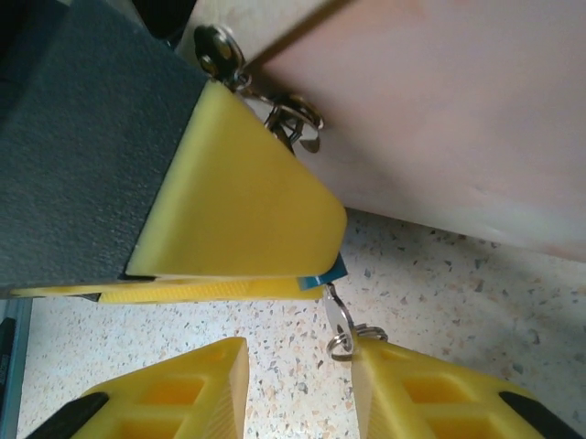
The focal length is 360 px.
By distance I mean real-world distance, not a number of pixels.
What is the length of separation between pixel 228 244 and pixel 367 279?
0.101 metres

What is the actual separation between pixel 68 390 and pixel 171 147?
29.8 cm

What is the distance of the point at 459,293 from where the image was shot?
0.125m

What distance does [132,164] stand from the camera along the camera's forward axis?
0.198 ft

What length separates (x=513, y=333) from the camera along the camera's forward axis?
10.9 cm

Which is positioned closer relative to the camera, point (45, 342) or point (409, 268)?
point (409, 268)

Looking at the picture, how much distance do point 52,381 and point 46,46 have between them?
329mm

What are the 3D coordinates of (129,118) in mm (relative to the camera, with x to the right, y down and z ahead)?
(-29, -18, 62)

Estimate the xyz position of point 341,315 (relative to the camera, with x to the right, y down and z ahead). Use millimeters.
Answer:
(12, 23, 91)

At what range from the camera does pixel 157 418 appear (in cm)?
5.9

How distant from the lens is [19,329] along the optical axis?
40.9 cm

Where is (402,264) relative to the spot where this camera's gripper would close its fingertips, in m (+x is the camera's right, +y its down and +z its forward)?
(0.042, -0.018, 0.052)

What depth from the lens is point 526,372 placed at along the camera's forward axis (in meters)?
0.102

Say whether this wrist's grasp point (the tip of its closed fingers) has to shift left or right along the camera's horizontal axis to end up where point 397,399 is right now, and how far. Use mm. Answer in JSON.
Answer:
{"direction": "right", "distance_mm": 17}

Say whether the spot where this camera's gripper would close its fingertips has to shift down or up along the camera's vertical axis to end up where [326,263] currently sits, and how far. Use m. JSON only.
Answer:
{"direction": "up", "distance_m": 0.026}

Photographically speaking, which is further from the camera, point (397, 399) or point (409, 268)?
point (409, 268)

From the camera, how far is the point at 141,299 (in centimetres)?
9.6

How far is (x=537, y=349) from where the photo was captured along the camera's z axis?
0.103 m

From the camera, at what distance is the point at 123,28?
0.064 metres

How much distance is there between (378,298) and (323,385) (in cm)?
4.1

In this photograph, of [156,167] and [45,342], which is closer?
[156,167]

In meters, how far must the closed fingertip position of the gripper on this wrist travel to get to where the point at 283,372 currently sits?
0.070

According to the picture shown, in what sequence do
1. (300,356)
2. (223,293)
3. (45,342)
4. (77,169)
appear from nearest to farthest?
(77,169) < (223,293) < (300,356) < (45,342)

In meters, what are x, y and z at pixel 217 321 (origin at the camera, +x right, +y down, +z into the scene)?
(-0.043, 0.055, 0.201)

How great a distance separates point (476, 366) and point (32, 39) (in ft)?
0.454

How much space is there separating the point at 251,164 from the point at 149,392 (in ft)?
0.159

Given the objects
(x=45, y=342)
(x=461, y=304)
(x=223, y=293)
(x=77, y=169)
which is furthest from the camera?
(x=45, y=342)
